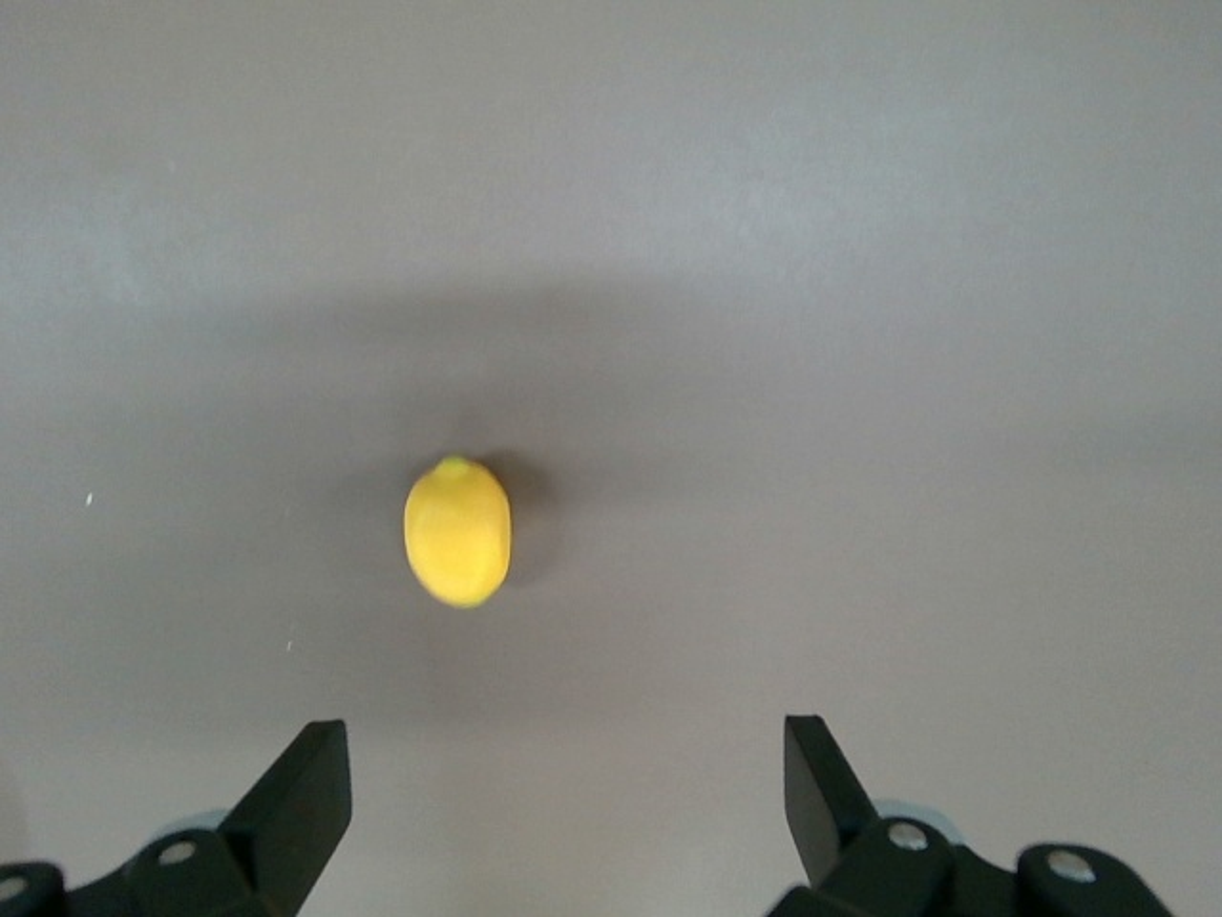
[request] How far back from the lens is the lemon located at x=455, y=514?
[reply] 16.6 inches
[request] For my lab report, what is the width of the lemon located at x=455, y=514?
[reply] 2.4 inches
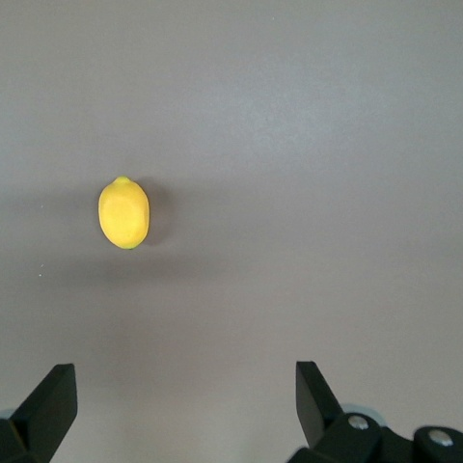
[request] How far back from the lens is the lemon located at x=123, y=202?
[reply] 17.6 inches
